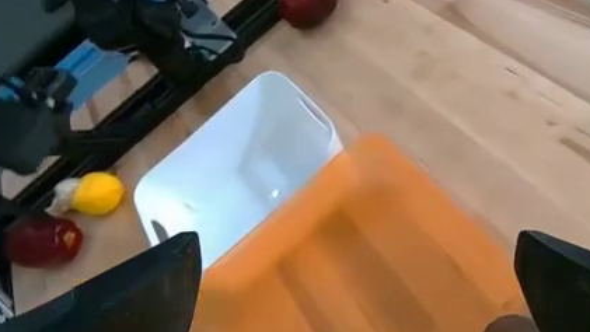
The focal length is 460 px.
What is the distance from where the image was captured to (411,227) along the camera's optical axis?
396 millimetres

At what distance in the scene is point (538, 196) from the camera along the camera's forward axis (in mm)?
357

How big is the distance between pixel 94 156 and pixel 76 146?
35mm

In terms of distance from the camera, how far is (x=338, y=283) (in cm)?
40.2

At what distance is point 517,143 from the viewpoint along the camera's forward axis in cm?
38.7

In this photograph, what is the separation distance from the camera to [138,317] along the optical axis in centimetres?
7.8

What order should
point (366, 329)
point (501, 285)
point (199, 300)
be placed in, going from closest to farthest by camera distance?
point (501, 285) < point (366, 329) < point (199, 300)

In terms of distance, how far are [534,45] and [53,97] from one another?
466 millimetres

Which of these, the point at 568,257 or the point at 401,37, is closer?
the point at 568,257

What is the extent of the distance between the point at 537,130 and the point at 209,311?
13.43 inches

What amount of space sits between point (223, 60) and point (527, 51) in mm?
388

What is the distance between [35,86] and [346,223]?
12.81 inches

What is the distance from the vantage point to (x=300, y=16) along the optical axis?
1.896ft

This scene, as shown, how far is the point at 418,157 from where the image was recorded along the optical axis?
1.402 feet

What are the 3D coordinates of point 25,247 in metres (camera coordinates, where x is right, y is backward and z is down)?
(-0.319, -0.561, 0.097)

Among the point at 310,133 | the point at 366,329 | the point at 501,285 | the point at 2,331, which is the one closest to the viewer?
the point at 2,331

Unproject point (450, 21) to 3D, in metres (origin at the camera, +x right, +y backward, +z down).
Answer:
(0.173, -0.496, -0.160)

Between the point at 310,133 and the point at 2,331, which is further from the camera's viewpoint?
the point at 310,133

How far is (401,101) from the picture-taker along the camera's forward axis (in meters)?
0.47

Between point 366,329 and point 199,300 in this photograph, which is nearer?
point 366,329

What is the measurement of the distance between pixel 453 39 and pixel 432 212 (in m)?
0.21

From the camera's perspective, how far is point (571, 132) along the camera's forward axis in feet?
1.21

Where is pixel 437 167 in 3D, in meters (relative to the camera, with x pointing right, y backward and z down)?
(0.133, -0.413, 0.001)
